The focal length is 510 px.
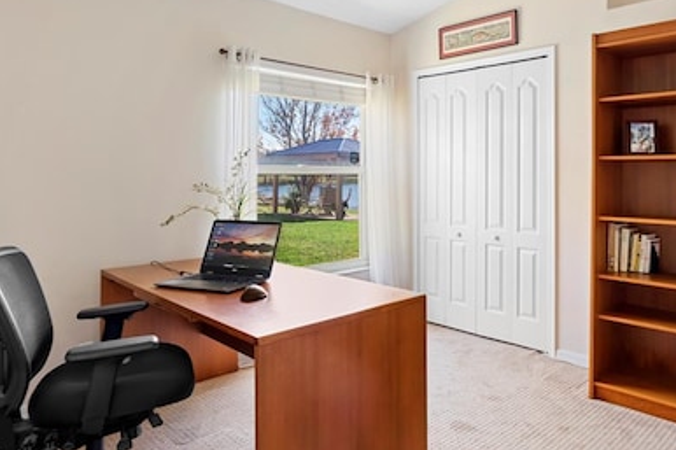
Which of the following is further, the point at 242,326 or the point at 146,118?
the point at 146,118

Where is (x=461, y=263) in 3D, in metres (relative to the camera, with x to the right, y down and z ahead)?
(1.03, 0.31, 4.09)

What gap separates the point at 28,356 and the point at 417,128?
3241 millimetres

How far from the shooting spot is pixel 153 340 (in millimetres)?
1923

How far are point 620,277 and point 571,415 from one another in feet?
2.65

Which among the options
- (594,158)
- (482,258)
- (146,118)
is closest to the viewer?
(594,158)

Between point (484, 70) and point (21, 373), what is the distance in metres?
3.31

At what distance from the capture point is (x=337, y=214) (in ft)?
14.3

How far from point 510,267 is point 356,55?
2164mm

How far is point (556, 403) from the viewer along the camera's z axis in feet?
9.26

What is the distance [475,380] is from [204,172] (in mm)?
2202

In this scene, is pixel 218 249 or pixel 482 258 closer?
pixel 218 249

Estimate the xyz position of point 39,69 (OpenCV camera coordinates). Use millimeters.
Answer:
(-1540, -835, 2888)

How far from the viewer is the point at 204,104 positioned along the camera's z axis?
3434mm

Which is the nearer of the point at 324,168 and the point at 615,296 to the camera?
the point at 615,296

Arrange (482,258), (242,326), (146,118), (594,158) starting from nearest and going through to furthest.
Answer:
(242,326), (594,158), (146,118), (482,258)

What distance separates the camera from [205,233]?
352cm

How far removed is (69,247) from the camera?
305cm

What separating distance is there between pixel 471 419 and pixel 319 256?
76.4 inches

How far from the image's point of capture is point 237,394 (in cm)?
322

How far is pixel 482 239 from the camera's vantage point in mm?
3895

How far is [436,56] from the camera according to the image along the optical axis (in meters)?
4.09

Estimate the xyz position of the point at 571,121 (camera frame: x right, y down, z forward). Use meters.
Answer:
(1.60, -0.70, 3.21)
